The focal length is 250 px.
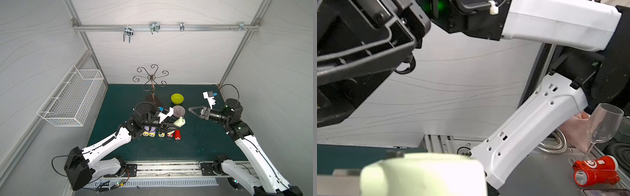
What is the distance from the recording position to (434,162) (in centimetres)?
7.0

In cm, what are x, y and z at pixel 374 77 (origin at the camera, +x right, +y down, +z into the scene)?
(-7.0, -1.3, 16.8)

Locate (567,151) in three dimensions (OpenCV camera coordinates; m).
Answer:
(0.285, 0.162, 0.848)

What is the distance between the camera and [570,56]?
44.2 cm

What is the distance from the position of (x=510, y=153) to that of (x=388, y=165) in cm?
36.3

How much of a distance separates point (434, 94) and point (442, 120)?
0.083 meters

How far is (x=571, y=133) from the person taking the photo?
0.887m

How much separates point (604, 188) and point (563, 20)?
53.6 centimetres

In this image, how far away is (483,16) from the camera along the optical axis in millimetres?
260

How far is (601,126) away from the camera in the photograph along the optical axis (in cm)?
74.4

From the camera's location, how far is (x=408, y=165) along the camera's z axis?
67 mm

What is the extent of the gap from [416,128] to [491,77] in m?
0.254

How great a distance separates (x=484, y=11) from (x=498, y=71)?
1.521ft

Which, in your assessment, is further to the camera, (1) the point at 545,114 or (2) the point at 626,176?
(2) the point at 626,176

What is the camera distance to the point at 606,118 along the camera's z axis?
734 mm

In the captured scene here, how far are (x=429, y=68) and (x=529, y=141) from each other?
33.9 centimetres

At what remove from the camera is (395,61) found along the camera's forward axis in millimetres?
159

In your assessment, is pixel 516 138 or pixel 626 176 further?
pixel 626 176

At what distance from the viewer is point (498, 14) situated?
0.881 feet

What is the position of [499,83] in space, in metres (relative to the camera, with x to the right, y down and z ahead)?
(0.066, -0.036, 0.732)
